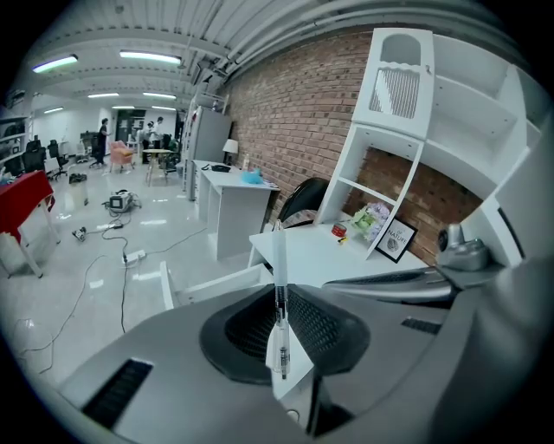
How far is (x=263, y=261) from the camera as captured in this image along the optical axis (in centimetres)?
50.1

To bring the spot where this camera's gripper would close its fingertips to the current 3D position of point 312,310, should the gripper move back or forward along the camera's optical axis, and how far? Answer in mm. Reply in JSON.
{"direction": "back", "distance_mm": 38}

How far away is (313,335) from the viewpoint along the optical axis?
69 mm

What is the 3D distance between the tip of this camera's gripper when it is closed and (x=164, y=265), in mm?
305

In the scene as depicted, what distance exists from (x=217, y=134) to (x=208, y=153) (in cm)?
32.5

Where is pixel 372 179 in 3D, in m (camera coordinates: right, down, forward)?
(0.550, -0.237, 0.659)

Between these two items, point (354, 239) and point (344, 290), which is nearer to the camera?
point (344, 290)

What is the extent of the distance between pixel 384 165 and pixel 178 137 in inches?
169.06

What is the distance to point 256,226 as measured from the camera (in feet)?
4.20

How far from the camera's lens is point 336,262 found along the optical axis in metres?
0.41

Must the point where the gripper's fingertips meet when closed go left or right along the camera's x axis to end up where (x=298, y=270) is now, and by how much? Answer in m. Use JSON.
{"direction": "right", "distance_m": 0.043}

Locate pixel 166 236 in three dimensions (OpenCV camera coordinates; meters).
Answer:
(-1.233, 0.178, 1.166)

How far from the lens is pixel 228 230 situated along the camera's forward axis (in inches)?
42.47

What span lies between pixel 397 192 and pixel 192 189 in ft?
8.34

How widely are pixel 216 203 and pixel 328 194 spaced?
1.05 m

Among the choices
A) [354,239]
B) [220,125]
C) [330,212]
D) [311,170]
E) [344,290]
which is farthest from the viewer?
[220,125]

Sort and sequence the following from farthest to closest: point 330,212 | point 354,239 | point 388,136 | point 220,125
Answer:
point 220,125, point 330,212, point 354,239, point 388,136

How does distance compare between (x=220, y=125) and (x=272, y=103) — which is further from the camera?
(x=220, y=125)

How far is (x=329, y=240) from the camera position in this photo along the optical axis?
53.6 cm

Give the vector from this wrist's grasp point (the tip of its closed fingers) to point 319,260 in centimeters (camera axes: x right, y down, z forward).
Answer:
(12.3, 7.8, 29.2)

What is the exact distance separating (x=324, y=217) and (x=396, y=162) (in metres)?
0.53

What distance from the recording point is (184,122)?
2.50 m

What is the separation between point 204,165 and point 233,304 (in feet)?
5.40

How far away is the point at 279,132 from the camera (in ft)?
3.78

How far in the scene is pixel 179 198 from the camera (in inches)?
77.09

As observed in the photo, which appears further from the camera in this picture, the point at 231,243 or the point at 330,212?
the point at 231,243

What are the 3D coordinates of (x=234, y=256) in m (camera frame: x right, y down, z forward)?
(-0.460, 0.368, 1.265)
